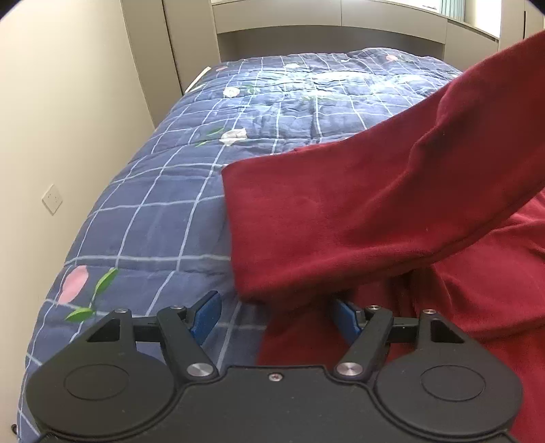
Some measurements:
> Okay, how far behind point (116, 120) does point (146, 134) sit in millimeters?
approximately 332 mm
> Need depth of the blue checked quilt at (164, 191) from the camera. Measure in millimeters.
approximately 271 mm
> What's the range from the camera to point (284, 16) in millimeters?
approximately 995 mm
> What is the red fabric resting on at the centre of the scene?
The red fabric is resting partly on the bed covering.
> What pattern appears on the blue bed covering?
The blue bed covering has a grid of light lines with scattered flower and leaf motifs.
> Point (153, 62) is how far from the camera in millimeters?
approximately 1165 mm
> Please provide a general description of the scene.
A bed with a blue covering stands in a room with pale walls and a beige headboard. A large piece of red fabric lies partly over the bed and extends towards the right of the view. The black gripper is visible at the bottom edge, close to the fabric.
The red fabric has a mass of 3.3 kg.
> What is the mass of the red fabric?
3.3 kg
